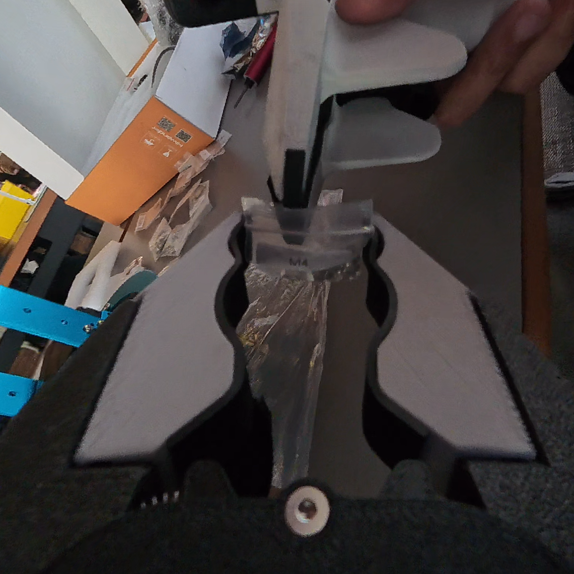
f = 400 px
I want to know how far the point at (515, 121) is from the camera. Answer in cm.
18.4 centimeters.
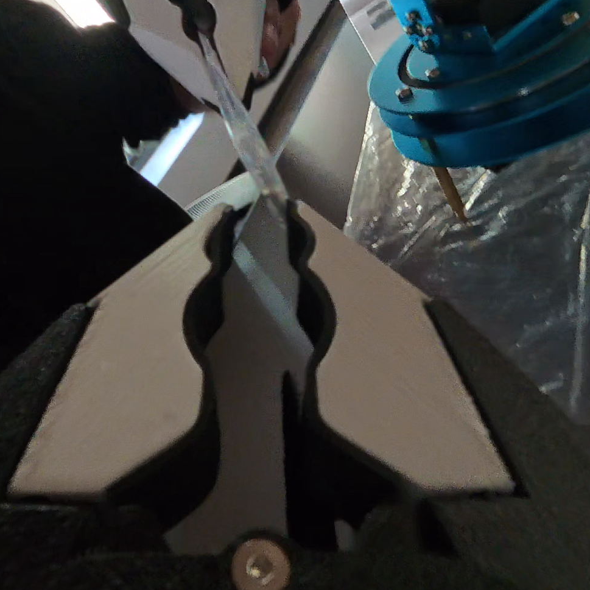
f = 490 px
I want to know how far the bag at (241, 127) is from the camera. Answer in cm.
16.4 centimeters.
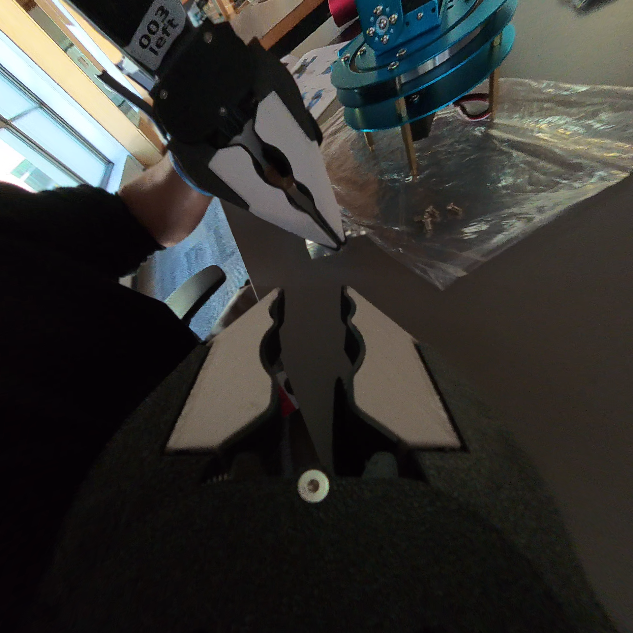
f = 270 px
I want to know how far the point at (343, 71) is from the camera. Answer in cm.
20.0 centimeters.
